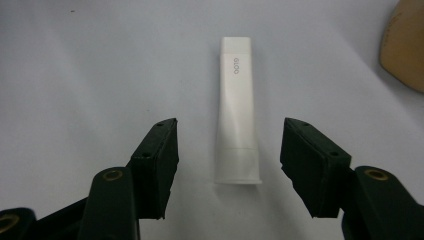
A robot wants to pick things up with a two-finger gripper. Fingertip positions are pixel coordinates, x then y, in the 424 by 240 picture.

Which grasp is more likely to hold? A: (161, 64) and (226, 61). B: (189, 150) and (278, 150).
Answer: B

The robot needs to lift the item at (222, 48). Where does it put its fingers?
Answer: [[200, 111], [268, 111]]

